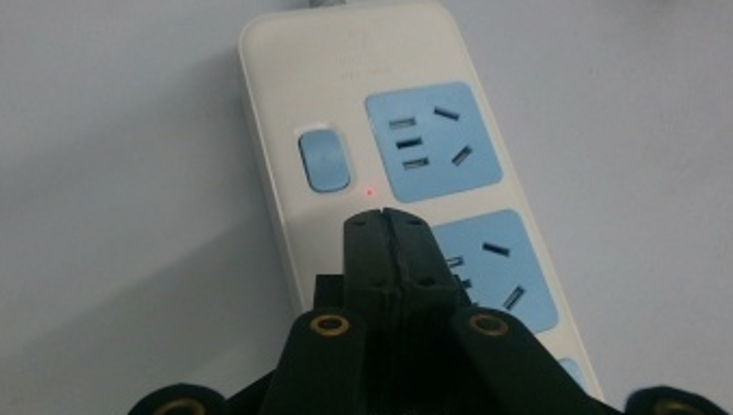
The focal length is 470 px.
Would you say the spot at (x=418, y=288) is behind the spot at (x=27, y=329), depth-wise, from the camera's view? Write 1 for yes and 0 for no.
0
depth check: the spot at (x=349, y=284) beyond the spot at (x=109, y=362)? Write 1 for yes and 0 for no.
0
If I'm looking through this camera, how far away is the spot at (x=474, y=320), in metres? Tell me briefly.
In camera coordinates, the spot at (x=474, y=320) has a depth of 0.074 m.
